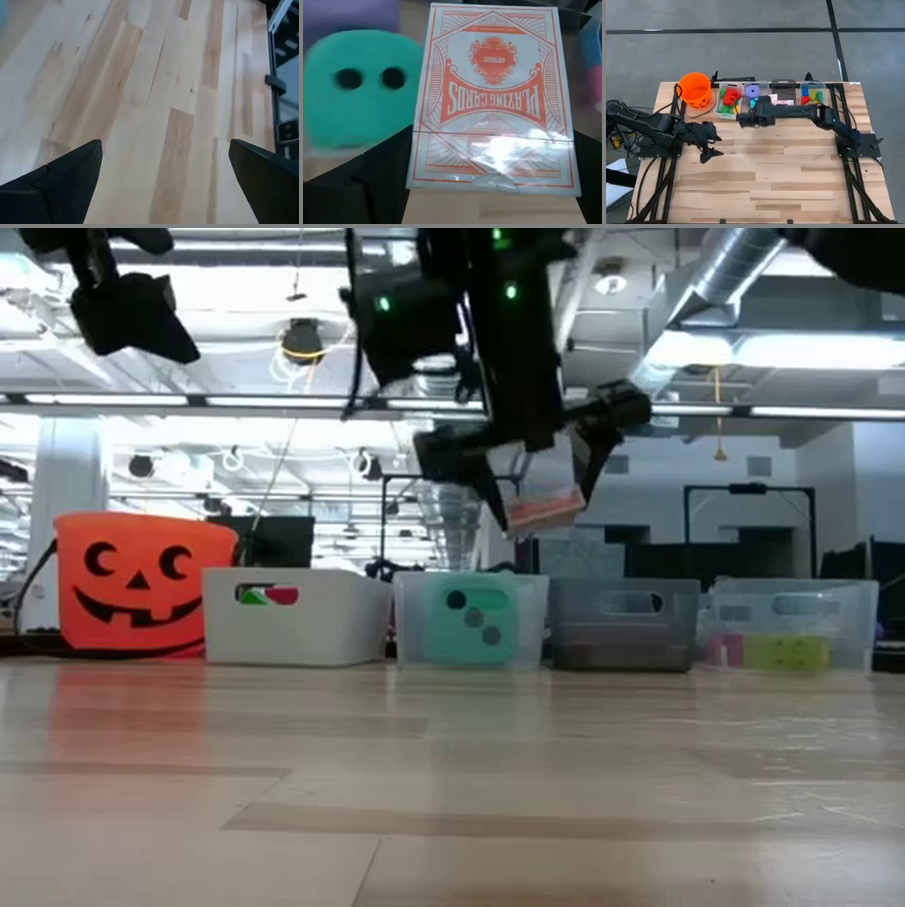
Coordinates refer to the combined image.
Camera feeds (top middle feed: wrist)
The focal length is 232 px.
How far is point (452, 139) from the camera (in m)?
0.090
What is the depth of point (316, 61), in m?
0.147
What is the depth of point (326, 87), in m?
0.143
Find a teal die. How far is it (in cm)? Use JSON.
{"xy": [356, 90], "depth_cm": 14.7}
